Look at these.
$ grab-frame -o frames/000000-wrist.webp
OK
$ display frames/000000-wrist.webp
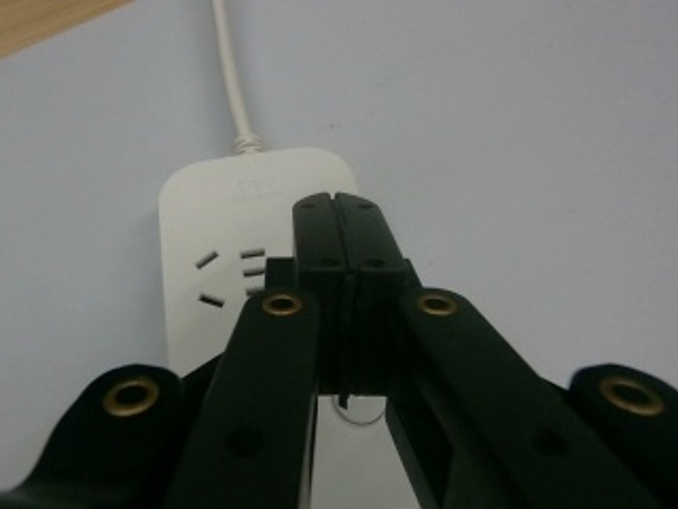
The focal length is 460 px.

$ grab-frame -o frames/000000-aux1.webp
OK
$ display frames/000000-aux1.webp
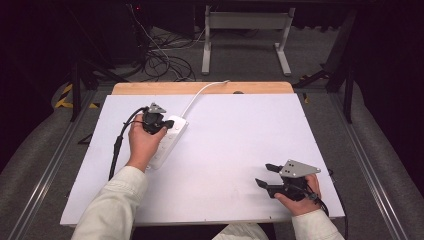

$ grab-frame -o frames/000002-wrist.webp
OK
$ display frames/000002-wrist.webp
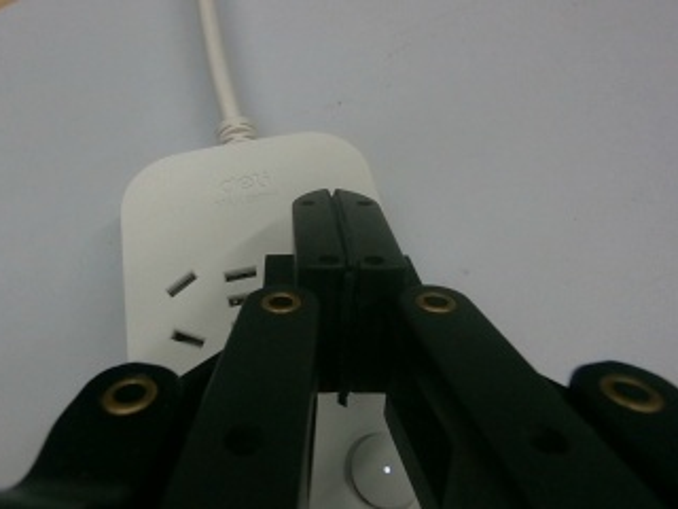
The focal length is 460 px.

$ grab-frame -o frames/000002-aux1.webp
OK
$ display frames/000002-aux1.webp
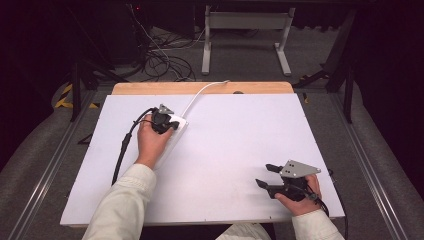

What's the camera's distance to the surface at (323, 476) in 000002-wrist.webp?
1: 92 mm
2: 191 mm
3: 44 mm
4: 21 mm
1
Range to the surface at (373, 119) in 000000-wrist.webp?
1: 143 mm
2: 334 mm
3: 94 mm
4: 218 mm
4
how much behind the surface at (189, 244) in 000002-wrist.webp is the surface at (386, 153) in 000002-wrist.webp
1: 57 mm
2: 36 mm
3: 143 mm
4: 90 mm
1
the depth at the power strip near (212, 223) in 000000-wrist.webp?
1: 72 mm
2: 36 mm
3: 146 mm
3
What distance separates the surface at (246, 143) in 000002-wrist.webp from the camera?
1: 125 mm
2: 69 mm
1
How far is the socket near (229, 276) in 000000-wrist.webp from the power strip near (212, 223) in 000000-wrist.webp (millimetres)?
20 mm
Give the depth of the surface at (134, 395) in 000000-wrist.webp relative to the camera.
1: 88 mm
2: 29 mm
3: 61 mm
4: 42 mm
3
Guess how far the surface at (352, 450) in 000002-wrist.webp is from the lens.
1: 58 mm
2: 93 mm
2
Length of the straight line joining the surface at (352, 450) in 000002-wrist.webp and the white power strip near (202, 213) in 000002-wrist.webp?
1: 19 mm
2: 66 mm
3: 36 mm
2
